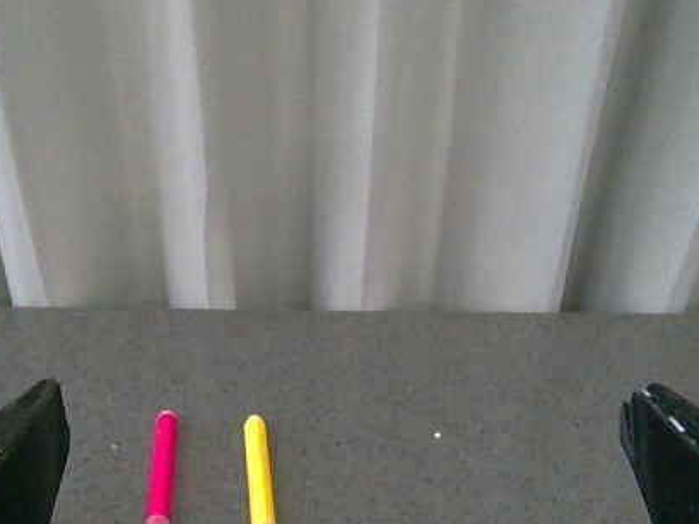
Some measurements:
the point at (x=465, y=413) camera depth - 54.0 centimetres.
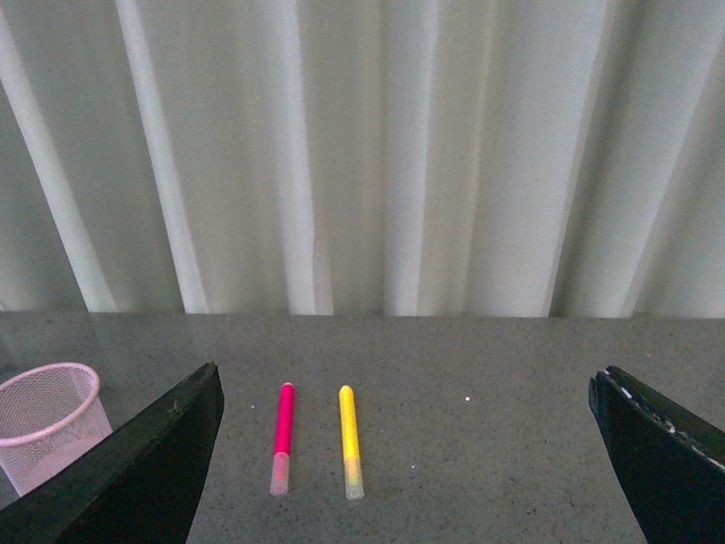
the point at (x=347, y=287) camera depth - 67.6 centimetres.
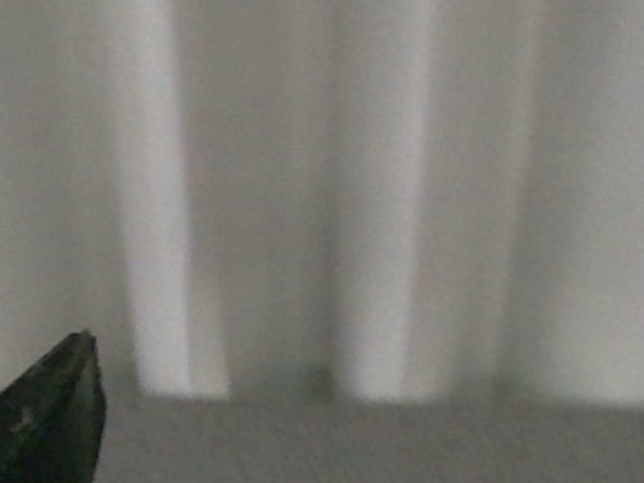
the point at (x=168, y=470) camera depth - 59.4 centimetres.
